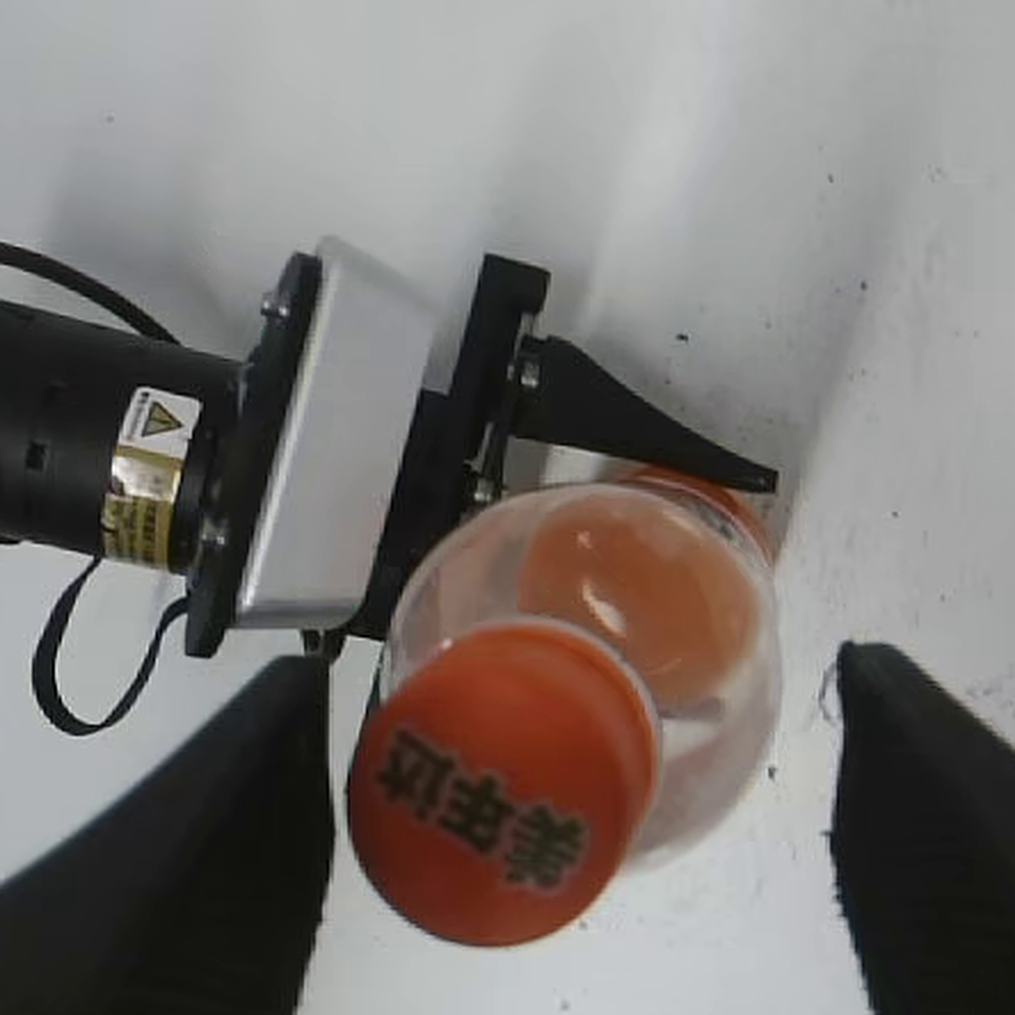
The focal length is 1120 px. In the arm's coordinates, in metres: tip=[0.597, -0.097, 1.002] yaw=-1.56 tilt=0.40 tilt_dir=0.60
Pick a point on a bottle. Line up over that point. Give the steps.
Bottle: pixel (581, 684)
Where the gripper would land: (583, 743)
Error right in the picture ≈ 0.000 m
Error up in the picture ≈ 0.008 m
Picture right, in the arm's axes = (cos(yaw), sin(yaw)) = (cos(-1.56), sin(-1.56)) = (0.011, -1.000)
Picture up, in the arm's axes = (-sin(yaw), cos(yaw)) = (1.000, 0.011)
Move = error right × picture right + error up × picture up = 0.000 × (0.011, -1.000) + 0.008 × (1.000, 0.011) = (0.008, 0.000) m
Target = tip + move = (0.597, -0.097) + (0.008, 0.000) = (0.605, -0.097) m
Distance to move = √(0.008² + 0.000²) = 0.008 m
Lined up already (within 0.02 m)? 0.008 < 0.02, so yes
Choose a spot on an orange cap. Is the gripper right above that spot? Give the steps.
Orange cap: pixel (501, 782)
Where the gripper would land: (583, 743)
Error right in the picture ≈ -0.006 m
Error up in the picture ≈ -0.001 m
Picture right, in the arm's axes = (cos(yaw), sin(yaw)) = (cos(-1.56), sin(-1.56)) = (0.011, -1.000)
Picture up, in the arm's axes = (-sin(yaw), cos(yaw)) = (1.000, 0.011)
Move = error right × picture right + error up × picture up = -0.006 × (0.011, -1.000) + (-0.001) × (1.000, 0.011) = (-0.001, 0.006) m
Target = tip + move = (0.597, -0.097) + (-0.001, 0.006) = (0.596, -0.091) m
Distance to move = √((-0.001)² + 0.006²) = 0.006 m
Lined up (within 0.02 m)? 0.006 < 0.02, so yes
